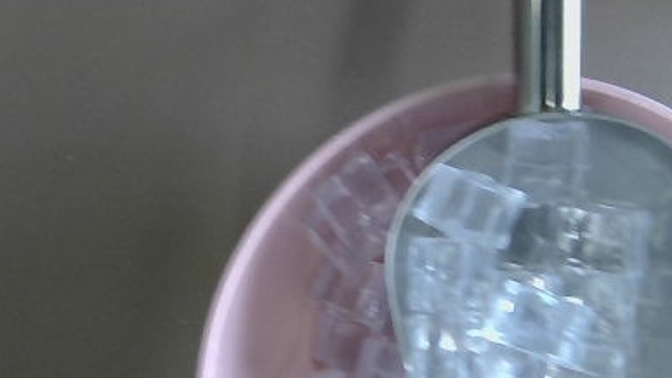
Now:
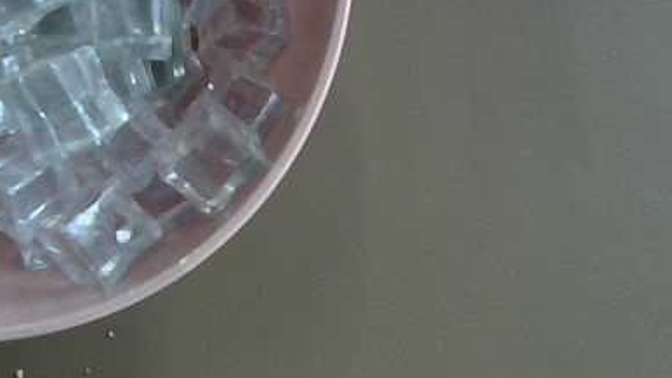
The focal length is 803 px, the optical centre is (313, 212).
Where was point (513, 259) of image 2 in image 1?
out of view
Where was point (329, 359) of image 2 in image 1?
out of view
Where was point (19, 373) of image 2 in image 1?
out of view
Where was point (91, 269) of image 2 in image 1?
out of view
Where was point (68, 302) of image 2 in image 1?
out of view
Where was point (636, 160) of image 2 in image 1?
out of view
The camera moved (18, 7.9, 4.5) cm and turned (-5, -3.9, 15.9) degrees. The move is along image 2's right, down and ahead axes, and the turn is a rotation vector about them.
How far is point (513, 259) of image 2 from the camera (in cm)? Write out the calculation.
Match in image 1: out of view, so can't triangulate
Estimated depth ~ 30.2 cm
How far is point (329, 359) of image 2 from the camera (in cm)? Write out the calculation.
Match in image 1: out of view, so can't triangulate
Estimated depth ~ 30.3 cm
